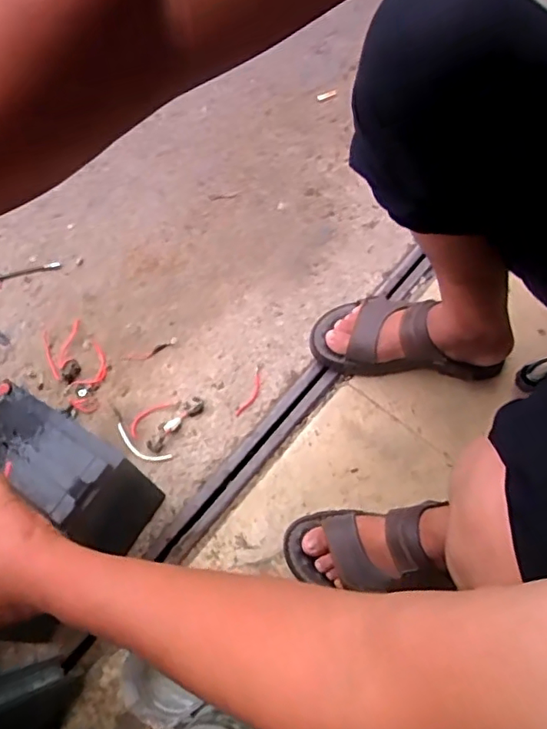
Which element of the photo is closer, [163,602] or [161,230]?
[163,602]

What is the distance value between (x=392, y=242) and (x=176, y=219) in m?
0.40

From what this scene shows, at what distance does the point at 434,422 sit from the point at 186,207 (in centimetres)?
60.4

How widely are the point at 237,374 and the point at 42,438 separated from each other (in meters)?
0.31

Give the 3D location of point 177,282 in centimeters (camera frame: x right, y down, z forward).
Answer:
(-16.8, -14.5, 97.3)

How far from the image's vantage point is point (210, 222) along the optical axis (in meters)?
1.05

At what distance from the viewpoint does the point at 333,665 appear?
269 mm

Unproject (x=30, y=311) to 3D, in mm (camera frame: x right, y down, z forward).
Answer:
(-431, -93, 981)

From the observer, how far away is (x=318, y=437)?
80.2 cm

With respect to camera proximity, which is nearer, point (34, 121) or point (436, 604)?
point (34, 121)

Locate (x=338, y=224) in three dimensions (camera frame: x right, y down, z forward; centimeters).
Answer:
(11.6, -25.1, 99.2)

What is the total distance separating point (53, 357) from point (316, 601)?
0.77m

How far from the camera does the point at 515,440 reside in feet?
1.10

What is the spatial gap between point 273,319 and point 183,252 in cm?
23.3

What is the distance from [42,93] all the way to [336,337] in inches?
24.88

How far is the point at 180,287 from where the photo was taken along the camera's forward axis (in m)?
0.97

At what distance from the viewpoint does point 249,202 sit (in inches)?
41.20

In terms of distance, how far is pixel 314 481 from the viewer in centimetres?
78.0

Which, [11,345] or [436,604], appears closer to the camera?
[436,604]

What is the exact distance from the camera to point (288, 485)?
780 millimetres

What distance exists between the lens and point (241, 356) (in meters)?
0.88

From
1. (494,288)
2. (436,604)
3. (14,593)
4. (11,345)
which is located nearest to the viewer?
(436,604)

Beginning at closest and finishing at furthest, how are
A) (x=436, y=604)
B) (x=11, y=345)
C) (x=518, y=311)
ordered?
1. (x=436, y=604)
2. (x=518, y=311)
3. (x=11, y=345)
